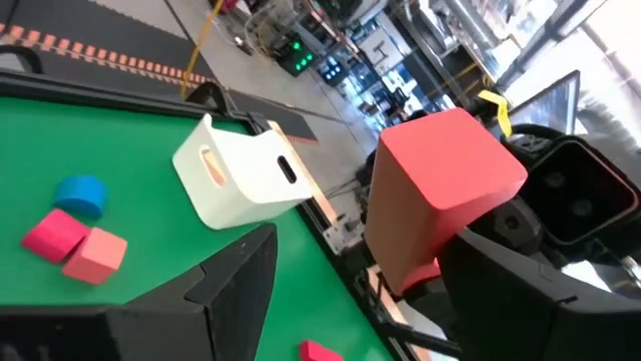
sideways move to the small blue block at [81, 192] - Left 0.228 m.
TCP approach offset of the small blue block at [81, 192] - 0.171 m.
claw tip to the red block at [448, 173] distance - 0.040 m.
